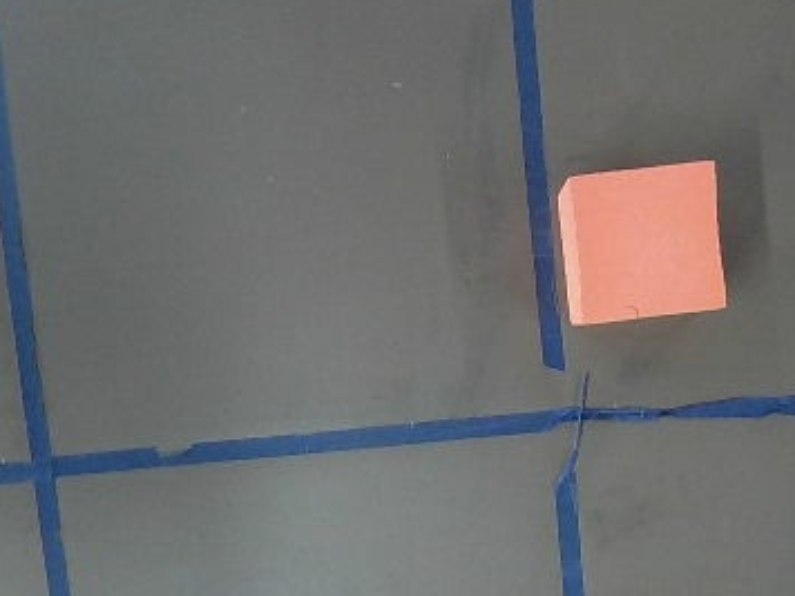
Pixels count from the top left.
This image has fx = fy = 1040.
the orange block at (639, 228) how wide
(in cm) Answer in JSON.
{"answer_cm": 6.3}

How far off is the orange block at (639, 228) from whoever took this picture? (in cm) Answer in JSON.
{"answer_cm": 42.6}

